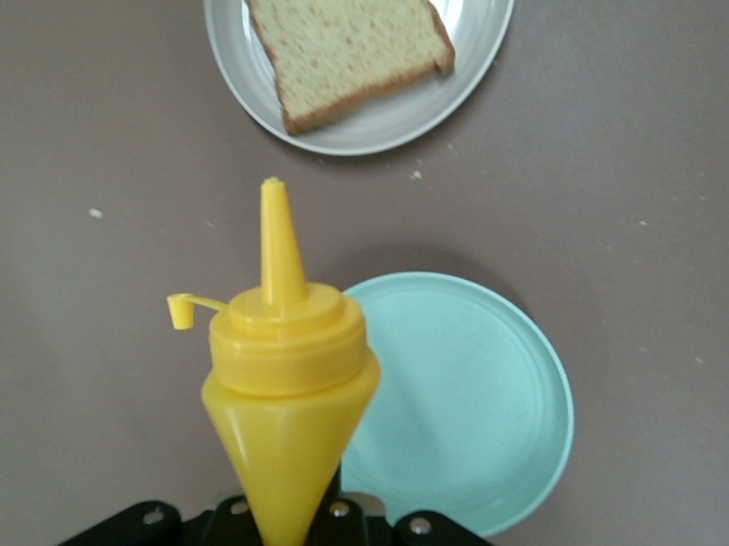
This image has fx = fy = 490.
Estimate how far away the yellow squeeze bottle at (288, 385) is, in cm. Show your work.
Physical size ≈ 3.9 cm
Endpoints: (209, 413), (373, 356)
Apparent size = sqrt((373 - 209)^2 + (413 - 356)^2) = 174 px
Distance = focal length * physical size / apparent size = 490 * 3.9 / 174 = 11.0 cm
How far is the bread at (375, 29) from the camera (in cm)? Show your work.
Physical size ≈ 10.6 cm
Endpoints: (272, 61), (435, 11)
Apparent size = sqrt((435 - 272)^2 + (61 - 11)^2) = 170 px
Distance = focal length * physical size / apparent size = 490 * 10.6 / 170 = 30.6 cm
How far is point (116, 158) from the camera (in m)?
0.40
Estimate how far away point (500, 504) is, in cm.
34.4
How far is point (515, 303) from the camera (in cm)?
33.2
